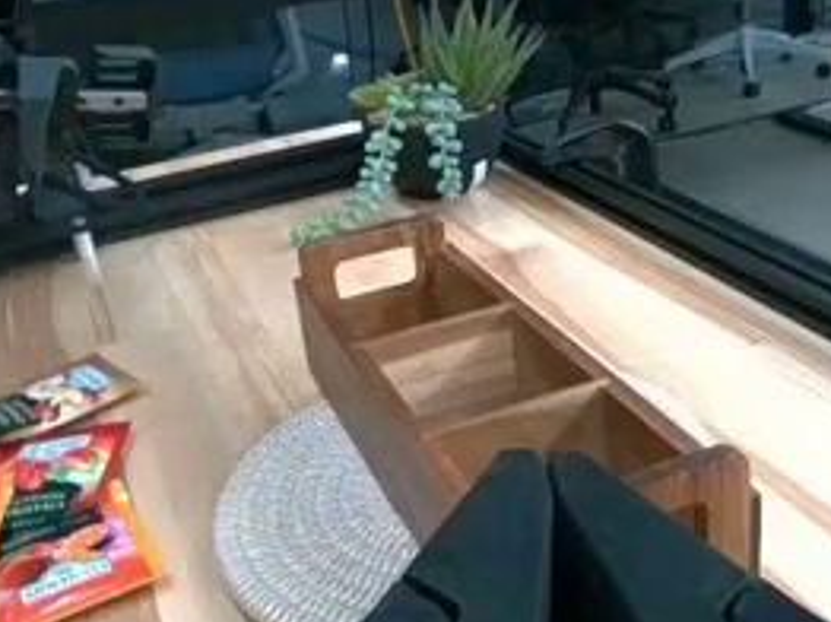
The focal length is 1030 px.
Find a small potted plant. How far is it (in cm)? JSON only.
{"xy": [429, 109], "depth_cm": 69.3}
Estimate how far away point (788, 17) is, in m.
4.42
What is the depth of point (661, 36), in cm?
354.7
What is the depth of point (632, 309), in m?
0.54
